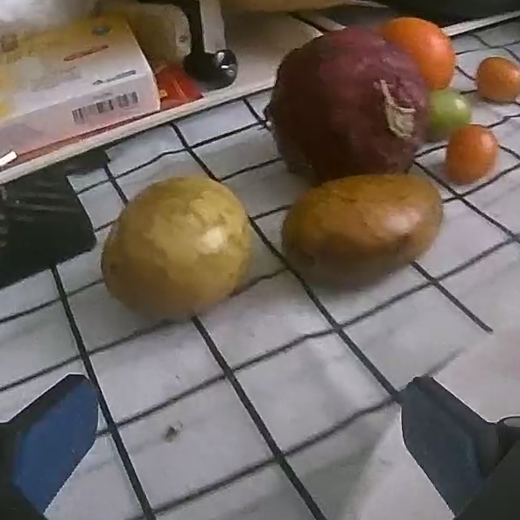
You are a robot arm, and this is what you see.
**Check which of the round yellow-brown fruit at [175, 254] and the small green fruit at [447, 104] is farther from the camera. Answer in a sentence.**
The small green fruit is the farther one.

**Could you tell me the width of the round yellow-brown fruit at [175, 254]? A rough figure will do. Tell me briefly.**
About 2in.

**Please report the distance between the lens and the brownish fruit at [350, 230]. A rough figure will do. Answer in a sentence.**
Its depth is about 10in.

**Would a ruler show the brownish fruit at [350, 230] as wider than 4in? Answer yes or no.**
no

